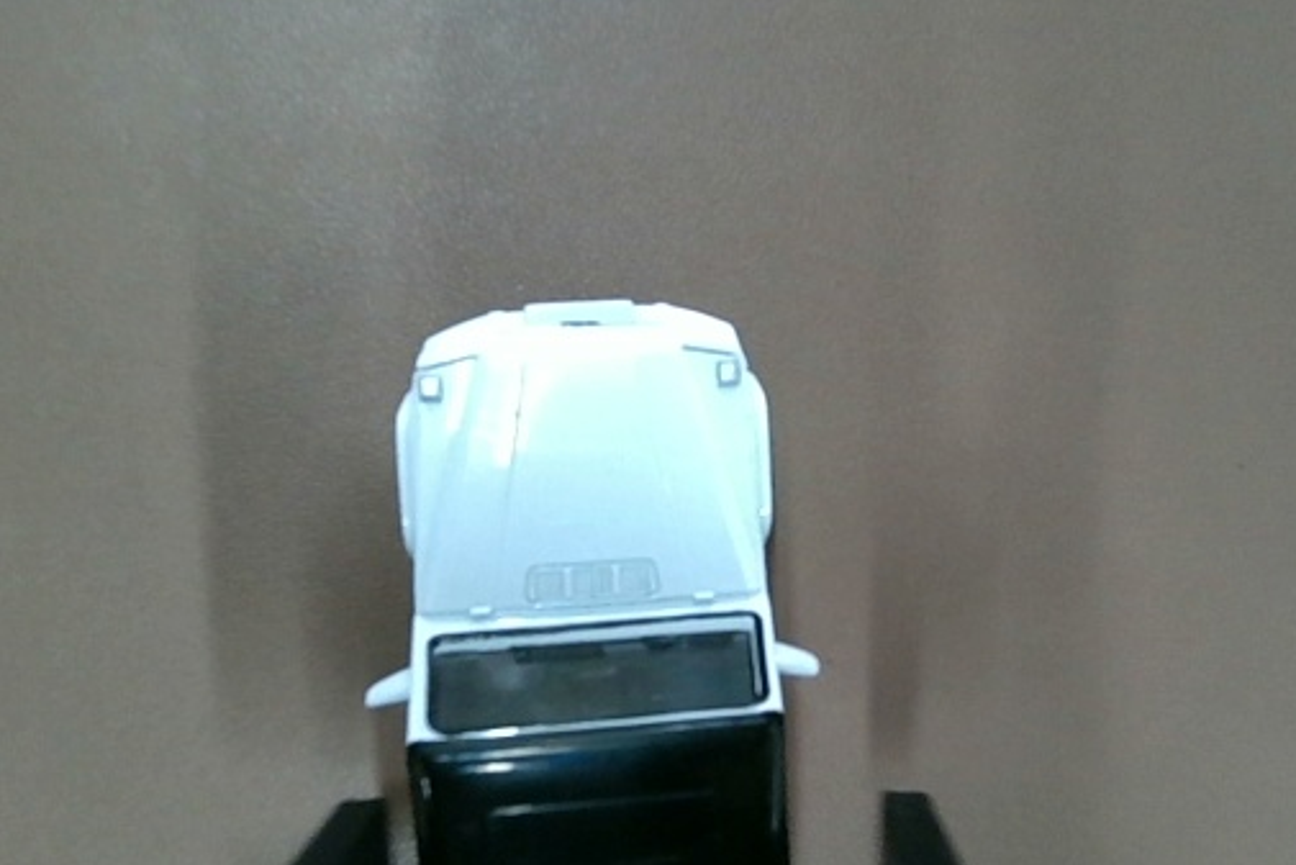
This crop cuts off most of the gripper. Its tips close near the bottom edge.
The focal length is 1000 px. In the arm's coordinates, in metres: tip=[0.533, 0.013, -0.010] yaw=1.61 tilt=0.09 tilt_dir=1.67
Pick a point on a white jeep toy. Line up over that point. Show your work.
White jeep toy: at (594, 678)
Going straight down, the gripper lands at: (638, 831)
Offset right in the image ≈ -0.005 m
Offset up in the image ≈ 0.039 m
Image right, in the arm's axes = (cos(yaw), sin(yaw)) = (cos(1.61), sin(1.61)) = (-0.039, 0.999)
Image up, in the arm's axes = (-sin(yaw), cos(yaw)) = (-0.999, -0.039)
Move = offset right × image right + offset up × image up = -0.005 × (-0.039, 0.999) + 0.039 × (-0.999, -0.039) = (-0.039, -0.007) m
Goal = tip + move = (0.533, 0.013) + (-0.039, -0.007) = (0.494, 0.006) m
Length of the move = √((-0.039)² + (-0.007)²) = 0.040 m
Lined up before moving (within 0.02 m)? 0.040 ≥ 0.02, so no
